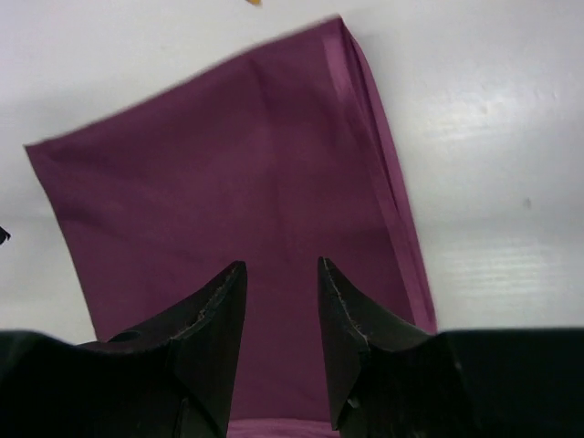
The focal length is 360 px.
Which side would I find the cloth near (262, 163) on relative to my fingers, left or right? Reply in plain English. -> To bring the tool in line with the cloth near (262, 163), nudge it left.
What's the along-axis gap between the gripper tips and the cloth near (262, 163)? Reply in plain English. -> The approach depth from the fingertips to the cloth near (262, 163) is about 9.0 centimetres.
